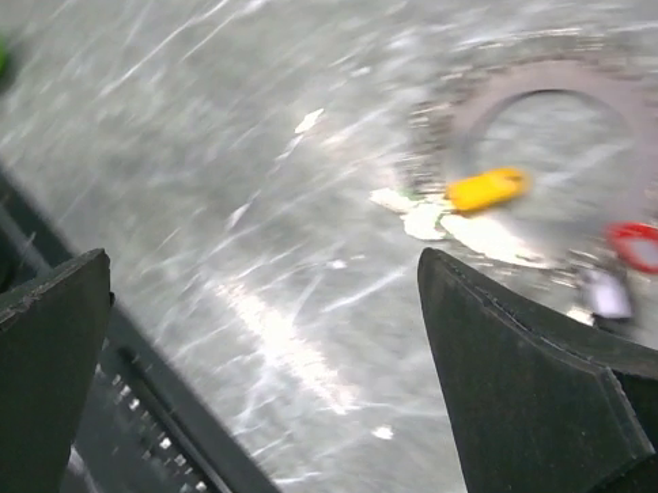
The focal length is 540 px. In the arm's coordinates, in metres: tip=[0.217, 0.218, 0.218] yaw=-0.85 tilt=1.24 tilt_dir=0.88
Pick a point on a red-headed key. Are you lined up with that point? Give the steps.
Red-headed key: at (642, 245)
Where the gripper would land if it went straight down: (415, 324)
Error right in the picture ≈ 0.127 m
Error up in the picture ≈ 0.039 m
Picture right, in the arm's axes = (cos(yaw), sin(yaw)) = (cos(-0.85), sin(-0.85)) = (0.660, -0.751)
Picture up, in the arm's axes = (-sin(yaw), cos(yaw)) = (0.751, 0.660)
Move = error right × picture right + error up × picture up = 0.127 × (0.660, -0.751) + 0.039 × (0.751, 0.660) = (0.113, -0.070) m
Goal = tip + move = (0.217, 0.218) + (0.113, -0.070) = (0.330, 0.148) m
Distance to move = √(0.113² + (-0.070)²) = 0.133 m
Lined up (within 0.02 m)? 0.133 ≥ 0.02, so no
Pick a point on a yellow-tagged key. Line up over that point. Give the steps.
Yellow-tagged key: at (479, 192)
Where the gripper would land if it went straight down: (415, 324)
Error right in the picture ≈ 0.047 m
Error up in the picture ≈ 0.076 m
Picture right, in the arm's axes = (cos(yaw), sin(yaw)) = (cos(-0.85), sin(-0.85)) = (0.660, -0.751)
Picture up, in the arm's axes = (-sin(yaw), cos(yaw)) = (0.751, 0.660)
Move = error right × picture right + error up × picture up = 0.047 × (0.660, -0.751) + 0.076 × (0.751, 0.660) = (0.088, 0.015) m
Goal = tip + move = (0.217, 0.218) + (0.088, 0.015) = (0.305, 0.233) m
Distance to move = √(0.088² + 0.015²) = 0.089 m
Lined up before the move (within 0.02 m)? 0.089 ≥ 0.02, so no
